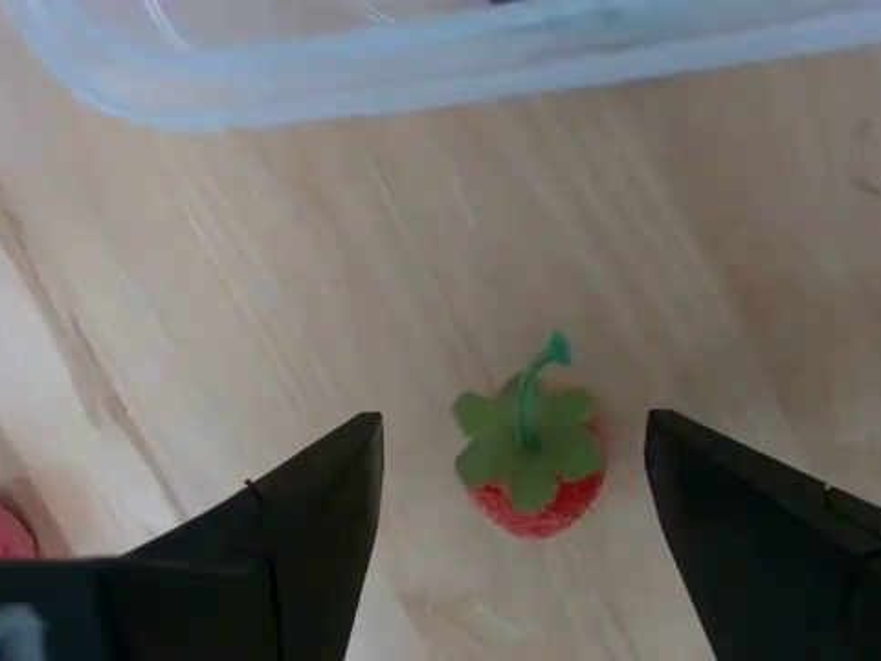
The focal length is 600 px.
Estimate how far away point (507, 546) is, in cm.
13.0
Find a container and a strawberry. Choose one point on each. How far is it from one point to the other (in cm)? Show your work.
Container: at (189, 65), depth ≈ 12.6 cm
Strawberry: at (533, 458), depth ≈ 11.6 cm
Difference in the image plane ≈ 10.9 cm
Depth difference = 12.6 − 11.6 = 1.0 cm
Distance = √(difference in the image plane² + depth difference²) = √(10.9² + 1.0²) = 10.9 cm
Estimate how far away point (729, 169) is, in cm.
10.0
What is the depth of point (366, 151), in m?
0.118
